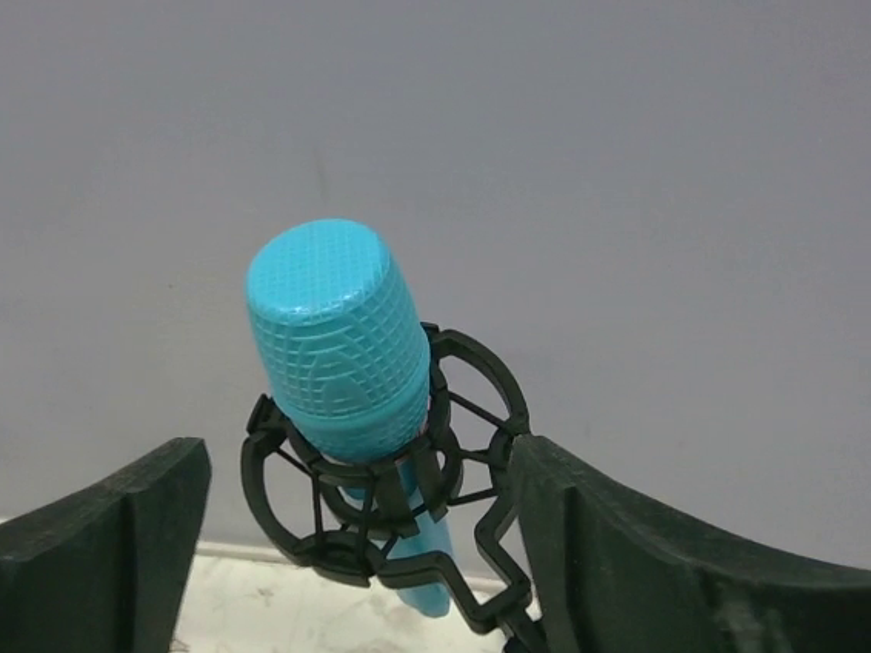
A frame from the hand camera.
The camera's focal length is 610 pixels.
- end effector tip to the blue microphone distance: 28 millimeters
